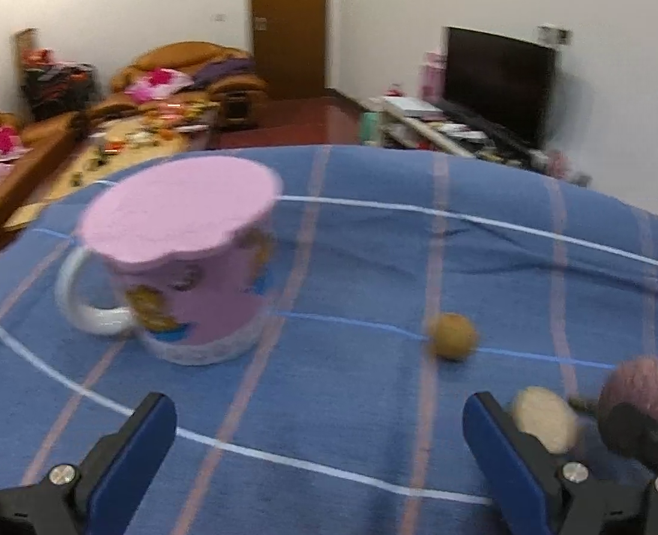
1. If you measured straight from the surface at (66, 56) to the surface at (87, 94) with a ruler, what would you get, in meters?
They're about 0.7 m apart.
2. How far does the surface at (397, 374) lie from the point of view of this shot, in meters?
Somewhere near 0.2 m.
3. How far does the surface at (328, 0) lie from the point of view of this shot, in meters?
The surface at (328, 0) sits about 3.3 m away.
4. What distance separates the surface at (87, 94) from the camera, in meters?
That's 2.7 m.
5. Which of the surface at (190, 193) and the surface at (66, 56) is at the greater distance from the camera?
My answer is the surface at (66, 56).
